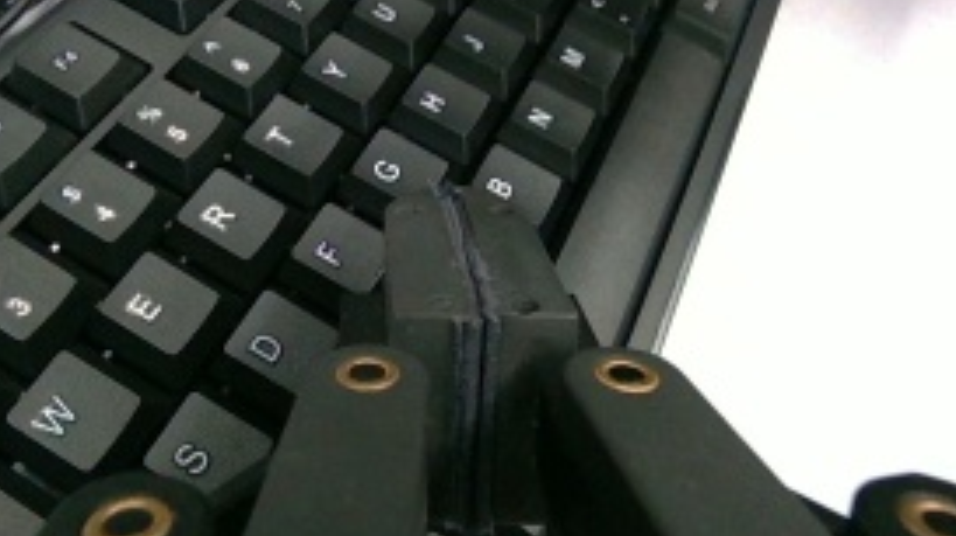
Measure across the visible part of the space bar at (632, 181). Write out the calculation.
Actual size: about 1.5 cm
Endpoints: (603, 168), (676, 202)
Apparent size = sqrt((676 - 603)^2 + (202 - 168)^2) = 81 px
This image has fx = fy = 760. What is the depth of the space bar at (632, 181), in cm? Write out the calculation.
Depth = focal length * actual size / apparent size = 760 * 1.5 / 81 = 14.1 cm
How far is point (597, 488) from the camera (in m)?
0.060
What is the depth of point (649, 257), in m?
0.136
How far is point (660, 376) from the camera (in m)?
0.066
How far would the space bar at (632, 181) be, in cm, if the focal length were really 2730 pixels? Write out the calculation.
Depth = focal length * actual size / apparent size = 2730 * 1.5 / 81 = 50.6 cm
